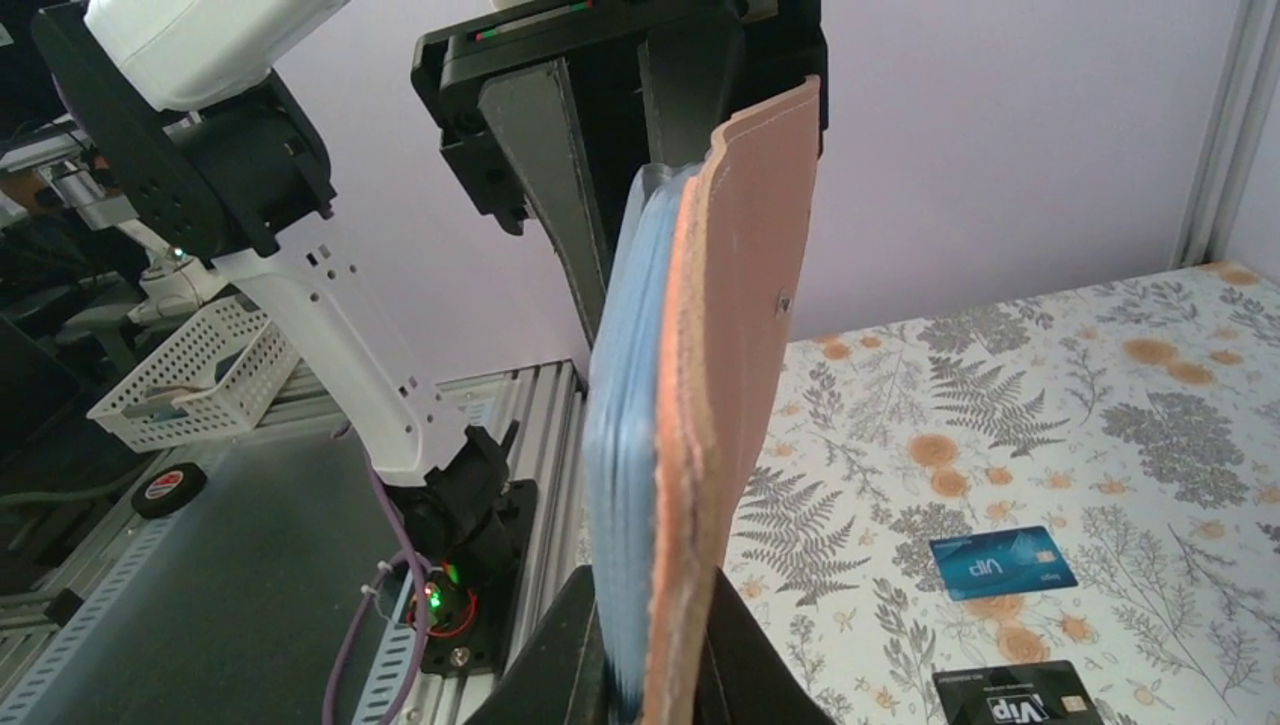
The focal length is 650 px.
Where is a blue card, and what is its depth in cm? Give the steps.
Pixel: (1001, 562)
Edge pixels: (941, 570), (1062, 555)
Size in pixels = sqrt((1062 - 941)**2 + (570 - 555)**2) = 122 px
True size ~ 8.5 cm
Depth = focal length * true size / size in pixels = 650 * 8.5 / 122 = 45.3 cm
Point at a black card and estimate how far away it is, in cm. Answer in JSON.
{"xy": [1024, 694], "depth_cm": 40.0}
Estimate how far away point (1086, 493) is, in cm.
50.2
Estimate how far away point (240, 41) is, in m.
0.295
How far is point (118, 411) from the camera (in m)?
0.856
